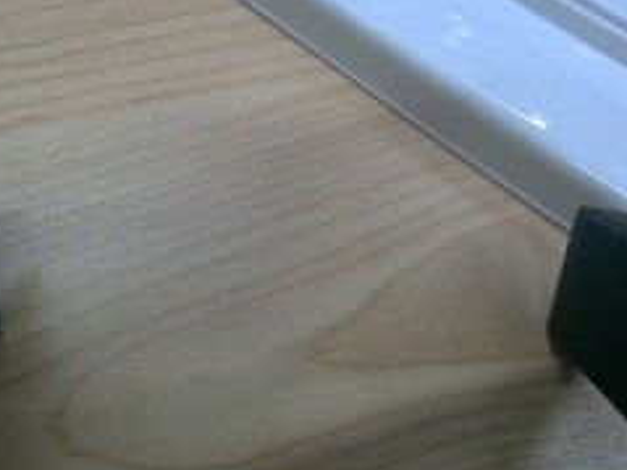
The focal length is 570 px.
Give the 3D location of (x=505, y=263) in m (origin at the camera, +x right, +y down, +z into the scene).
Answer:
(0.035, 0.005, 0.112)

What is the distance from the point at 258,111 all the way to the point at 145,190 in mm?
29

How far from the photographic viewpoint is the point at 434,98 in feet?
0.384

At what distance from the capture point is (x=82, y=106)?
0.363ft

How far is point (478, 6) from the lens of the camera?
5.20 inches

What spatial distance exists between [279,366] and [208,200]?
0.033 metres

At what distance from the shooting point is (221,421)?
0.094m

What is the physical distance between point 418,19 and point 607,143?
0.138ft

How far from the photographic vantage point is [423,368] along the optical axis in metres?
0.103

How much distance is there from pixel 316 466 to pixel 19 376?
51 mm

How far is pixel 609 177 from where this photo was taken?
11.0 cm

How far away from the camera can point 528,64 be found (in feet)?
0.390

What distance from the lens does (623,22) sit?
5.25 inches

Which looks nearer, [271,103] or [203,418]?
[203,418]

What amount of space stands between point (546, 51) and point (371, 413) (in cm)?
8.6

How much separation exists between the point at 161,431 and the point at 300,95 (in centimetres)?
7.1

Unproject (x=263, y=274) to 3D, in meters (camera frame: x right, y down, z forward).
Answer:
(-0.009, 0.007, 0.104)

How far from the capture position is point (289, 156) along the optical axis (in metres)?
0.114

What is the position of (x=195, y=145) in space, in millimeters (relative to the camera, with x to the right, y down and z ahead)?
(-24, -18, 111)

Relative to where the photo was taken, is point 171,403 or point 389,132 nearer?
point 171,403
